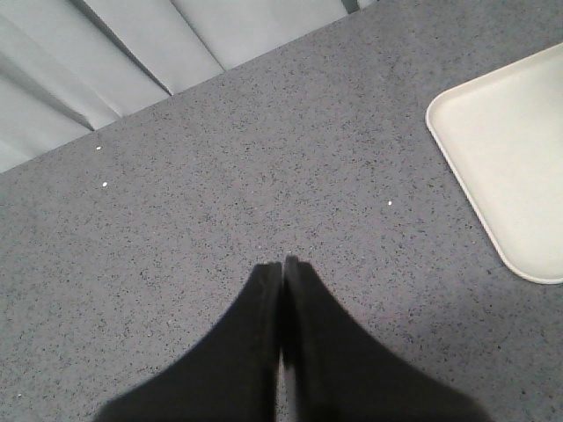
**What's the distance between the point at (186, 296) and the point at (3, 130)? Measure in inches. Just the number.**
16.2

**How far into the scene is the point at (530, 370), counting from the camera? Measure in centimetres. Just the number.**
31.9

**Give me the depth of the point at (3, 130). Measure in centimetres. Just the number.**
64.2

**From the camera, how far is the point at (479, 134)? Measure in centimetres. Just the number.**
42.7

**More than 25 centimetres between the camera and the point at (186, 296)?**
yes

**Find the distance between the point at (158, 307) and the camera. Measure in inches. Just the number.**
18.4

